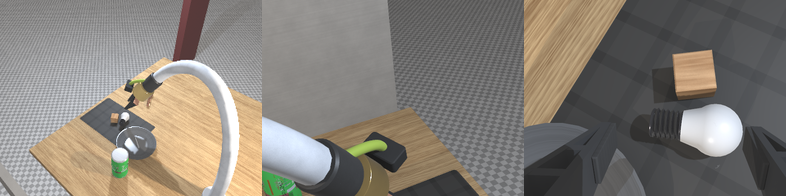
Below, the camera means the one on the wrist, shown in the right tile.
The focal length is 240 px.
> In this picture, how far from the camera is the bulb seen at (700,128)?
About 178 millimeters from the camera.
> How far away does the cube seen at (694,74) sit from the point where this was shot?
It's roughly 193 millimeters from the lens.
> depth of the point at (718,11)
Around 238 millimeters.
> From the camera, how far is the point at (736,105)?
About 215 millimeters.
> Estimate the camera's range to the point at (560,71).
Somewhere near 253 millimeters.
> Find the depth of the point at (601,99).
Somewhere near 238 millimeters.
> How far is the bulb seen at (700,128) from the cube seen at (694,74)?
Roughly 45 millimeters in a straight line.
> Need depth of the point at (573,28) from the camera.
The depth is 262 millimeters.
